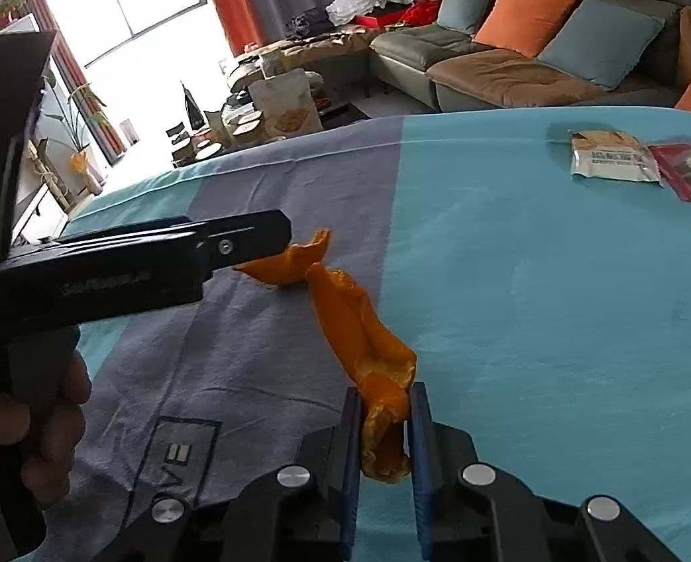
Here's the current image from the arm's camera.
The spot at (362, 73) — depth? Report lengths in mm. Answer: ~2103 millimetres
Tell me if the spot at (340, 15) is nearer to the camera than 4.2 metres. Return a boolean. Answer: true
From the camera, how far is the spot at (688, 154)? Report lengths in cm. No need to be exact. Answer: ~19 centimetres
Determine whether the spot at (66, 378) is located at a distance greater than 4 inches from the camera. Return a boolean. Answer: true
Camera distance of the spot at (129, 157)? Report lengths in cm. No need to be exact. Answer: ~320 centimetres
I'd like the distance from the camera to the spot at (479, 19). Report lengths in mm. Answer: ~1581 millimetres
